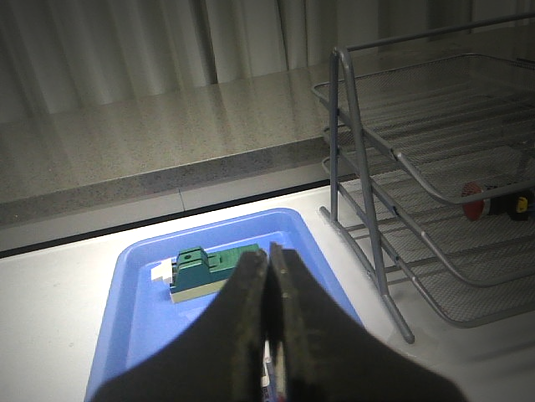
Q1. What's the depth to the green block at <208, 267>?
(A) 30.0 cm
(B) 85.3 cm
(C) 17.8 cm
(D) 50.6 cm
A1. (D) 50.6 cm

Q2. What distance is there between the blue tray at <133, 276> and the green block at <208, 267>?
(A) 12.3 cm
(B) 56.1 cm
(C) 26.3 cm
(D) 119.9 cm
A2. (A) 12.3 cm

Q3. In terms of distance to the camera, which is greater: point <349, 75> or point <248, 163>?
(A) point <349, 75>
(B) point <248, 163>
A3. (B) point <248, 163>

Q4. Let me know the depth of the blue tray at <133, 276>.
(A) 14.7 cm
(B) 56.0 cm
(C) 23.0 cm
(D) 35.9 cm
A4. (B) 56.0 cm

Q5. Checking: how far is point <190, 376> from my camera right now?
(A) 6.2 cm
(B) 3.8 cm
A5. (A) 6.2 cm

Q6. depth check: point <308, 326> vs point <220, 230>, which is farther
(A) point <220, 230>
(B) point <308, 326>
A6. (A) point <220, 230>

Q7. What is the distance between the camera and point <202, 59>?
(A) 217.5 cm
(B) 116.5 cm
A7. (B) 116.5 cm

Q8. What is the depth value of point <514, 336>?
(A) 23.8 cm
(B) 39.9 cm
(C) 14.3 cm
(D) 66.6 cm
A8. (B) 39.9 cm

